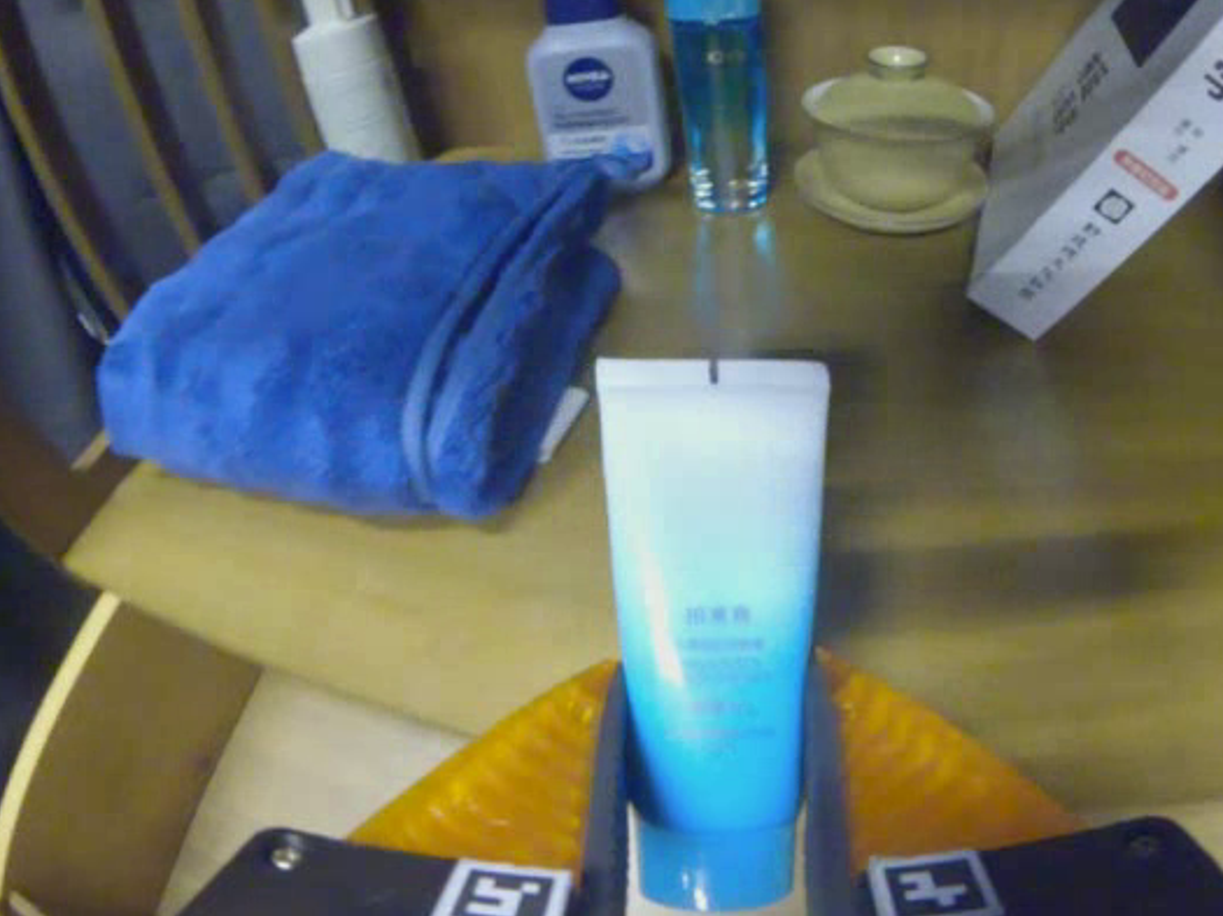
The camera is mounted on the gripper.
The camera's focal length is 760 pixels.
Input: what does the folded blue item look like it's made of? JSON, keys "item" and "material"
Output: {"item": "folded blue item", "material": "soft plush fabric"}
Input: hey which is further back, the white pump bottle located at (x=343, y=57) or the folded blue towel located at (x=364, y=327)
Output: The white pump bottle.
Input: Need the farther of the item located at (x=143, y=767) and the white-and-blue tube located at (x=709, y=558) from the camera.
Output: The item located at (x=143, y=767).
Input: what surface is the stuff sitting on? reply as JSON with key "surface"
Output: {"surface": "wooden tabletop"}
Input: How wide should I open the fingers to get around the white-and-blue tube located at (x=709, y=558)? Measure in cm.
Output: 3 centimetres.
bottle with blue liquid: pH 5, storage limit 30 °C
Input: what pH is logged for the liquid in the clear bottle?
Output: pH 5
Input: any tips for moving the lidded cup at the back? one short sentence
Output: Keep it level and lift it gently from the saucer, since the lid looks loose and could slide off.
